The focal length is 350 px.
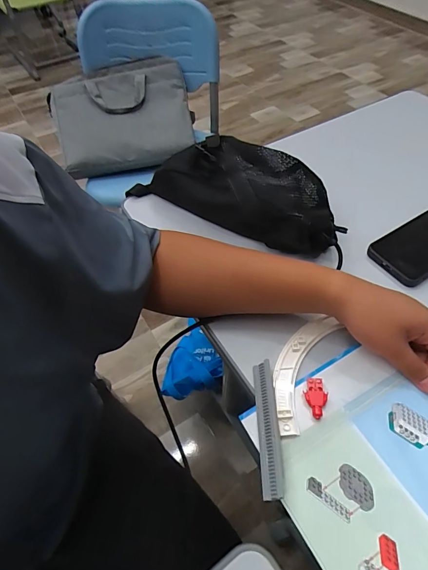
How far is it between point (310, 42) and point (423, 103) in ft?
6.265

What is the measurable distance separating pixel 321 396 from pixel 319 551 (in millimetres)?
127

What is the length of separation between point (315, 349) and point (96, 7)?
3.347ft

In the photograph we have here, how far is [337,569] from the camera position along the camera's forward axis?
28.1 centimetres

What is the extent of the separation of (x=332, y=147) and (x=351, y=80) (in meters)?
1.617

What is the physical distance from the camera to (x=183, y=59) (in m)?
0.997

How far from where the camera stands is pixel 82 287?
0.891 feet

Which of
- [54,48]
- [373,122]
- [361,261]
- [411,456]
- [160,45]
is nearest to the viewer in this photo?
[411,456]

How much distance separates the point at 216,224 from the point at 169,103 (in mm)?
648

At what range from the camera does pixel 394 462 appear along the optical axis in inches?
12.87

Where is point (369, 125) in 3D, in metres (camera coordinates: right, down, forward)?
(0.313, -0.321, 0.713)

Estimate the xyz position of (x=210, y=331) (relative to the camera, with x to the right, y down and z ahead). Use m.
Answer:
(-0.004, 0.055, 0.415)

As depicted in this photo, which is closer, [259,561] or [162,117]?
[259,561]

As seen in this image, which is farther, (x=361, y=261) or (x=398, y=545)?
(x=361, y=261)

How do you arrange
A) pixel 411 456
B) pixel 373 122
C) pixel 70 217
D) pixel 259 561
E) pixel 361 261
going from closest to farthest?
pixel 70 217
pixel 259 561
pixel 411 456
pixel 361 261
pixel 373 122

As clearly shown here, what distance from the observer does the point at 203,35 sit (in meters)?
0.919

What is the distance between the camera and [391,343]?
1.112 feet

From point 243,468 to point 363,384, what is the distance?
626mm

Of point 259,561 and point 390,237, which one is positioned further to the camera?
point 390,237

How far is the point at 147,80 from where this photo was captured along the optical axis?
38.35 inches

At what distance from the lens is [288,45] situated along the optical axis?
2.178 metres

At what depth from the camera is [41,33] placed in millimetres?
2228

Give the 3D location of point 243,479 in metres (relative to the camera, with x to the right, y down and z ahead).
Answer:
(0.071, 0.476, 0.865)
